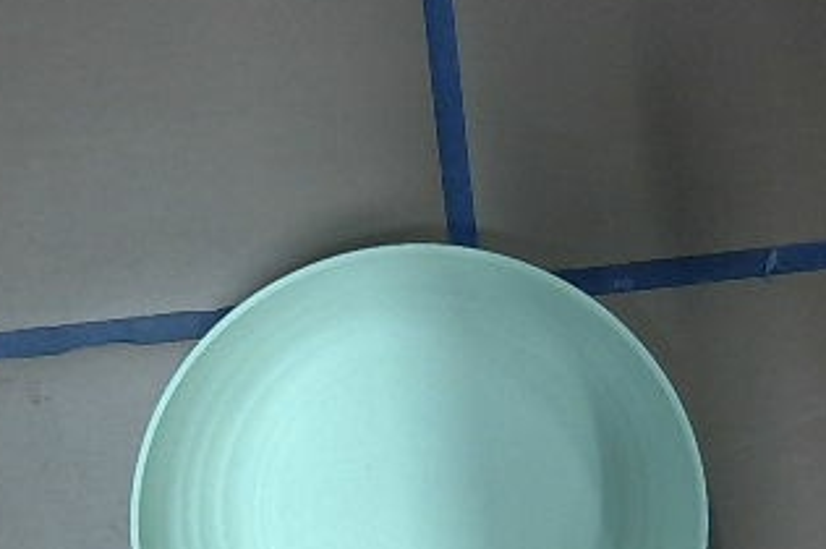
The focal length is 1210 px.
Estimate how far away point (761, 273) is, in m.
0.432
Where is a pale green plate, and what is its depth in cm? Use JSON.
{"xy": [416, 503], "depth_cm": 44.3}
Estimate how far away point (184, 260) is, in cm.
42.9
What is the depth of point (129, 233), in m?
0.427
